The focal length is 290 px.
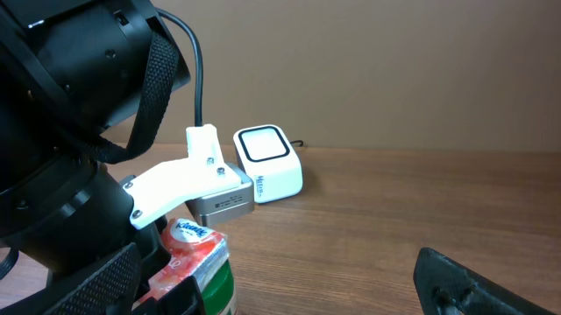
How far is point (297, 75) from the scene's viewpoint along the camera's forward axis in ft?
1.89

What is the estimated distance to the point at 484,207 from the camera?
406 millimetres

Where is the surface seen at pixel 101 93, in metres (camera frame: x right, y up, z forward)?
(-0.082, 0.030, 0.132)

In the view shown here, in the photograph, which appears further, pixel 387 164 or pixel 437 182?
pixel 387 164

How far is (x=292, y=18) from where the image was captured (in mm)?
532

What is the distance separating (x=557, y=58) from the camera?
46.9 centimetres

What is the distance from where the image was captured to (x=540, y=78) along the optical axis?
48.7 cm

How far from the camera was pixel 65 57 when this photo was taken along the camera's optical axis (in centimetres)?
12.2

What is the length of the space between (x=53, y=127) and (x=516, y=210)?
523mm

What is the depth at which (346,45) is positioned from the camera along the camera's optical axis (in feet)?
1.75

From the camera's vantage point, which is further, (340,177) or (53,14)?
(340,177)

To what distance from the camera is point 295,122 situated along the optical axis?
625 millimetres

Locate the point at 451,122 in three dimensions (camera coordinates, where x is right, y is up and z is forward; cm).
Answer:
(34.1, 6.8, 55.2)

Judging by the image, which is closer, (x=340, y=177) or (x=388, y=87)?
(x=340, y=177)

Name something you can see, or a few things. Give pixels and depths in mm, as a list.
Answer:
- tissue pack (195, 256): 208 mm

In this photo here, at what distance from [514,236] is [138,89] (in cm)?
44.1

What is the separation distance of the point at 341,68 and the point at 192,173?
0.45 m

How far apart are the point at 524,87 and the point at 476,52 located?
10.9cm
